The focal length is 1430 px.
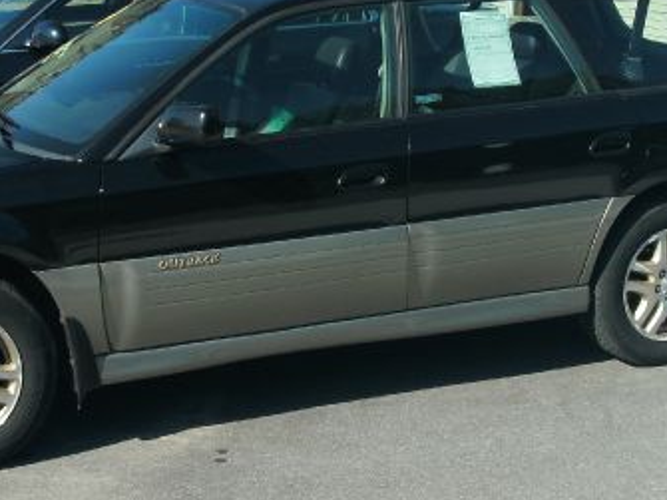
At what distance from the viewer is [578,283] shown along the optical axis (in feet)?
19.5

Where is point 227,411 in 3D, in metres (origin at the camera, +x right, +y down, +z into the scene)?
(-0.41, 0.63, 5.60)

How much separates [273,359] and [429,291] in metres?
0.97

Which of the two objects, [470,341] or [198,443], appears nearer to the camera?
[198,443]

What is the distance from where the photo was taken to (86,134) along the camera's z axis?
514cm

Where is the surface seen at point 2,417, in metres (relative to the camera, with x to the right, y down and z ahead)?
(-1.14, 0.58, 4.92)

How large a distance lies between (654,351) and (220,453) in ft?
6.63

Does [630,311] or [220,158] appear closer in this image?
[220,158]

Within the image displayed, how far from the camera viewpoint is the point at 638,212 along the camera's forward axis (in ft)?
19.7

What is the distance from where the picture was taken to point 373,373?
605 cm

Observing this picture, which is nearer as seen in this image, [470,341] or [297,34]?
[297,34]

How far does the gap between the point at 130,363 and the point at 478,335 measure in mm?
2039

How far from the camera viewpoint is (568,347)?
21.1 ft

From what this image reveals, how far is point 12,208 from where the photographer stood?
4.84 m

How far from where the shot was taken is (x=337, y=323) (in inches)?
214

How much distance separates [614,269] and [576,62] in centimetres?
87

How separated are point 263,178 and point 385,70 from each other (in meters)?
0.71

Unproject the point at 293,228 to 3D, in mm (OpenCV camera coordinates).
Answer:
(-146, -81, 5250)

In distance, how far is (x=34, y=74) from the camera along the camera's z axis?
5.97 m

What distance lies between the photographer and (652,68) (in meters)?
6.11

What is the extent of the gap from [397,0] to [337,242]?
101cm
